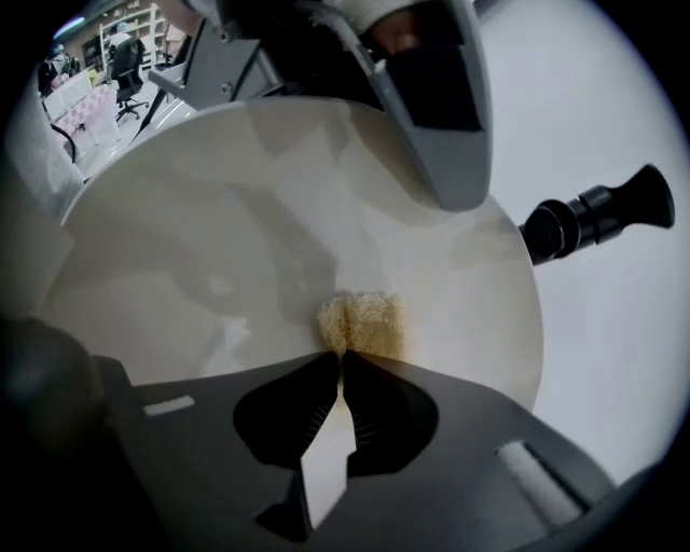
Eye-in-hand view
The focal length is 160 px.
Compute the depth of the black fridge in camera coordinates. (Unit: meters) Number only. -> no black fridge visible
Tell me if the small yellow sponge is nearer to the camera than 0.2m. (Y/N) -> Y
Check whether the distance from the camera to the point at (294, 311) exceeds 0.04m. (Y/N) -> Y
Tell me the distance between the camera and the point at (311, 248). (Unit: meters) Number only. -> 0.094
